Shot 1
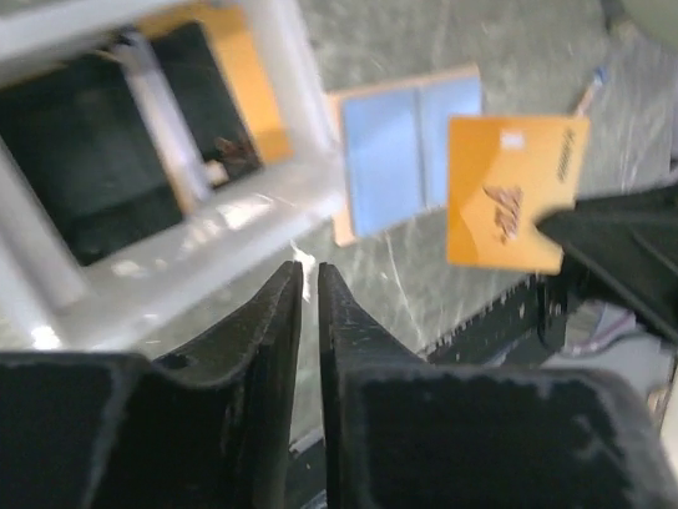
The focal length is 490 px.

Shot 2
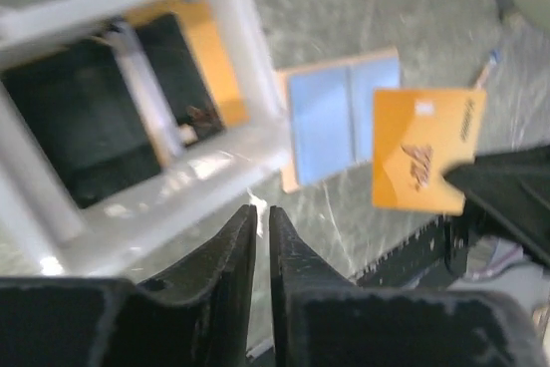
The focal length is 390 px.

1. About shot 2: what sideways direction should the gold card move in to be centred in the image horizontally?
Left.
